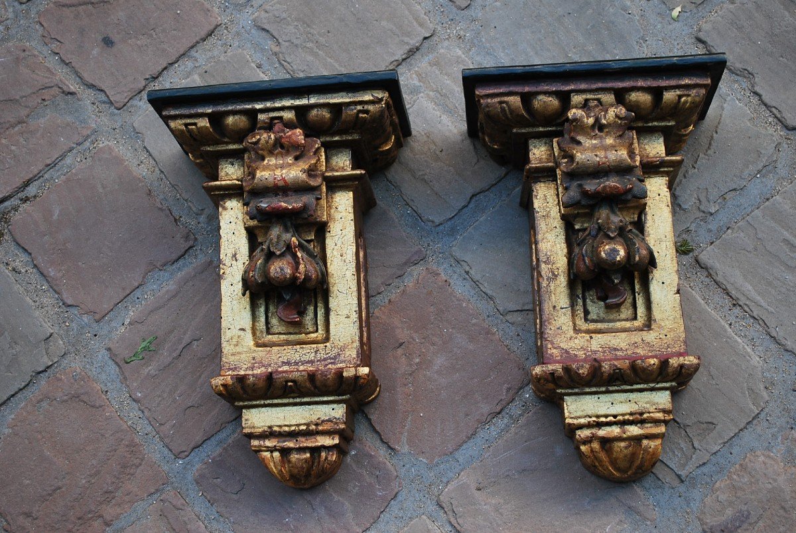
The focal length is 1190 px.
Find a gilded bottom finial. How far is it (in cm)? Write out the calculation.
Location: (617, 428)
Endpoints: (565, 429), (665, 426)
Apparent size = sqrt((665 - 565)^2 + (429 - 426)^2) = 100 px
True size ≈ 7.4 cm
Depth = focal length * true size / apparent size = 1190 * 7.4 / 100 = 88.1 cm
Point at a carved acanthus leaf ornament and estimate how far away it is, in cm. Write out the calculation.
Location: (604, 191)
Endpoints: (593, 100), (615, 306)
Apparent size = sqrt((615 - 593)^2 + (306 - 100)^2) = 207 px
True size ≈ 15.2 cm
Depth = focal length * true size / apparent size = 1190 * 15.2 / 207 = 87.4 cm
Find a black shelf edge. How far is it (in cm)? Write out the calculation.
Location: (287, 89)
Endpoints: (146, 94), (399, 87)
Apparent size = sqrt((399 - 146)^2 + (94 - 87)^2) = 253 px
True size ≈ 19.0 cm
Depth = focal length * true size / apparent size = 1190 * 19.0 / 253 = 89.4 cm
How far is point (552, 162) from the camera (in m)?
0.90
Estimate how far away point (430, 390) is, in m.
0.94
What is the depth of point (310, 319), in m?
0.90
